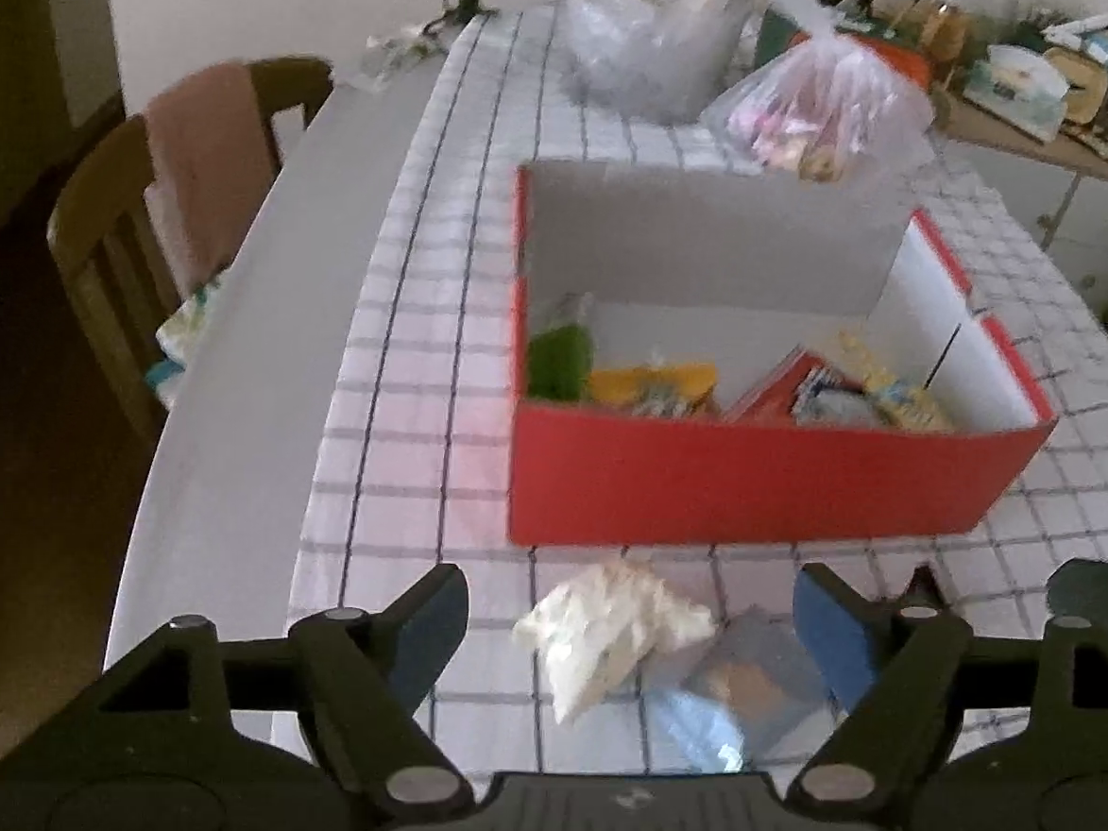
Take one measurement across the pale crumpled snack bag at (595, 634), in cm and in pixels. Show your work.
Actual size ≈ 6.7 cm
Endpoints: (542, 665), (674, 589)
Size in the image = √((674 − 542)² + (665 − 589)²) = 152 px
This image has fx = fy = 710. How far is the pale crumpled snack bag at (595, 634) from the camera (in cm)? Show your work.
Distance = focal length × actual size / size in the image = 710 × 6.7 / 152 = 31.3 cm
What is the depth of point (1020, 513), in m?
0.426
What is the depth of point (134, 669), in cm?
7.0
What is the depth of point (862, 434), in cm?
30.1
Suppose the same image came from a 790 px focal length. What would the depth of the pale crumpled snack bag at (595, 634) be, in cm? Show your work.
Distance = focal length × actual size / size in the image = 790 × 6.7 / 152 = 34.8 cm
